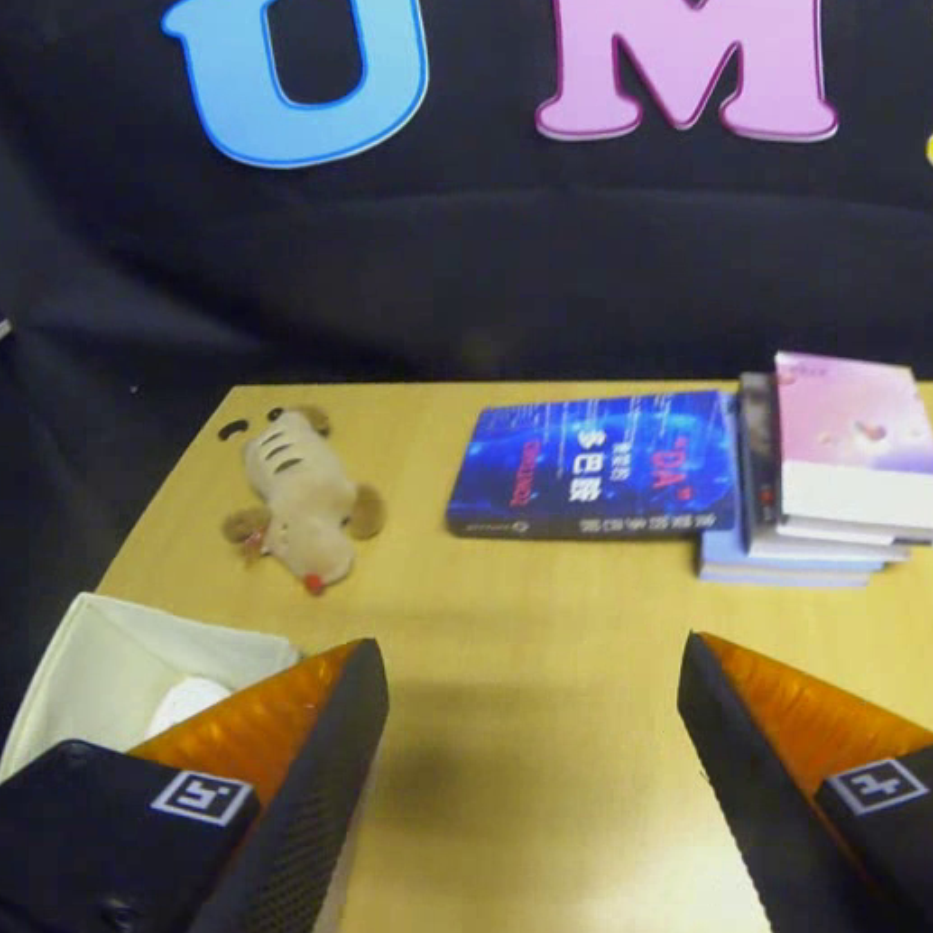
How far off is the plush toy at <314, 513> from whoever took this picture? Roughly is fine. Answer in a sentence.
Its depth is about 564 millimeters.

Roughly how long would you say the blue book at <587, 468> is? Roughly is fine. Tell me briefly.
About 281 millimeters, I think.

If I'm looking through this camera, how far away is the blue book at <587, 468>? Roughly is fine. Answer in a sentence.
The camera is 576 millimeters from the blue book at <587, 468>.

